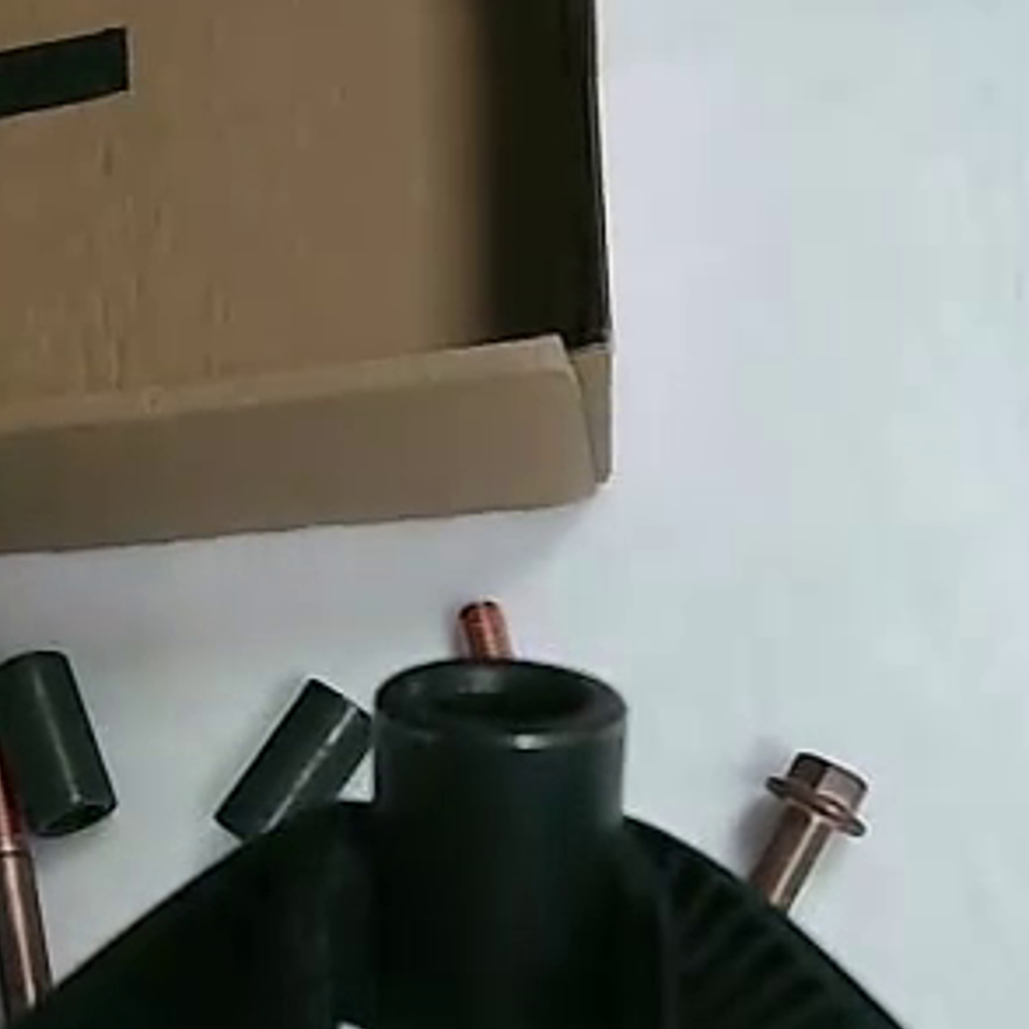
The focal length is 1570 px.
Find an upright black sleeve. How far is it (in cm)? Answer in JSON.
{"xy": [502, 747], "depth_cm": 12.3}
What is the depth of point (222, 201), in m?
0.347
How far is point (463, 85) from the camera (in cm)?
34.7
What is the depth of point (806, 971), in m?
0.119
